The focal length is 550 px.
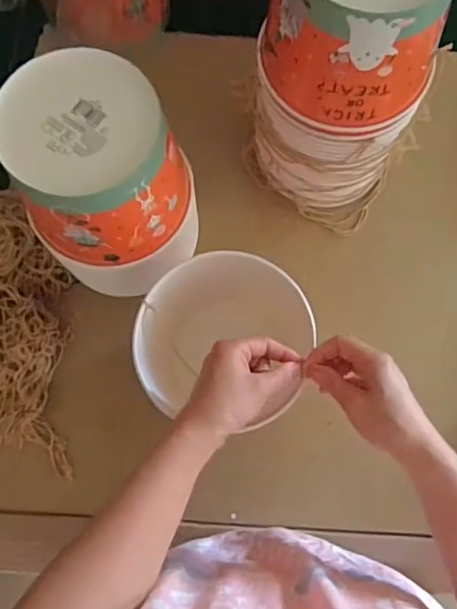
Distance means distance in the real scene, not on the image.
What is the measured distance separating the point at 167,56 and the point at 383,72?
11.84 inches

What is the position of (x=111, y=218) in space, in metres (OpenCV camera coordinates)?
(-0.095, -0.070, 0.455)

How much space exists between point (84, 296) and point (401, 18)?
1.440 ft

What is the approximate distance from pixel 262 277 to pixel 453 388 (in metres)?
0.25

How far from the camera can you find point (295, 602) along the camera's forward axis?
1.317 feet

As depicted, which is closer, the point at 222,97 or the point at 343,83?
the point at 343,83

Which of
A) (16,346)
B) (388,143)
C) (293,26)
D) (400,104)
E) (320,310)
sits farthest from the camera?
(320,310)

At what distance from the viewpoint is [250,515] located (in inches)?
35.42

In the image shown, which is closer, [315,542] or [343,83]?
[343,83]

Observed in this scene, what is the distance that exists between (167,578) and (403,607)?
16.5cm

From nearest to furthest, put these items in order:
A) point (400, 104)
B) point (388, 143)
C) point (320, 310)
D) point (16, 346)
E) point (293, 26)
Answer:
point (293, 26) < point (400, 104) < point (388, 143) < point (16, 346) < point (320, 310)

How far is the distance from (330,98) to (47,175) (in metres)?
0.24

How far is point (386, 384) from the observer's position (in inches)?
17.28

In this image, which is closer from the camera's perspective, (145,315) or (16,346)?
(145,315)

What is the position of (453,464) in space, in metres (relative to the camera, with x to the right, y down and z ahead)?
(0.168, 0.118, 0.412)

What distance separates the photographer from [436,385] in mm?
632

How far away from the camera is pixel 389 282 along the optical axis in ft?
2.15

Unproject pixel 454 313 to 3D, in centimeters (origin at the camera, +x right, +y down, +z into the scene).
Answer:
(26.8, 1.0, 64.4)

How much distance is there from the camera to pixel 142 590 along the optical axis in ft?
1.30

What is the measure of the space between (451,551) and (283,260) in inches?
14.28

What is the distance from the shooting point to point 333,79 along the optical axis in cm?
43.1

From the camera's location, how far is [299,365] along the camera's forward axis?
0.49 metres

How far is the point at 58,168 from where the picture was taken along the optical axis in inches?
17.00
